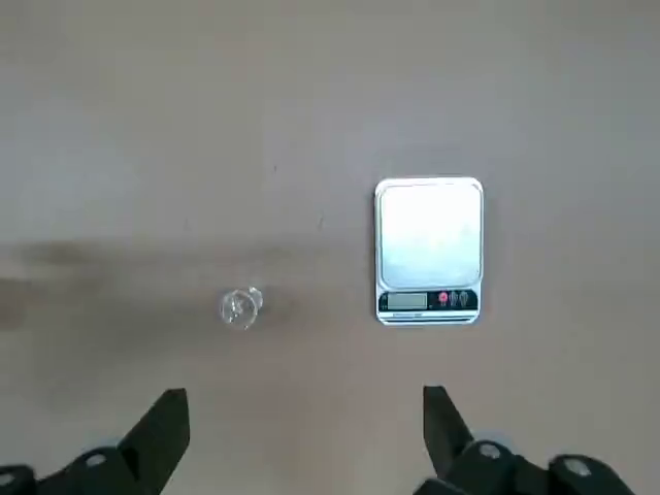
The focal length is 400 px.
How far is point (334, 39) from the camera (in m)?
0.536
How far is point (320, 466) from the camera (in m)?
0.611
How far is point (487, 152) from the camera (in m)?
0.553
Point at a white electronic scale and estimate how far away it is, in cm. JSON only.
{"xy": [429, 252], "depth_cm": 54.0}
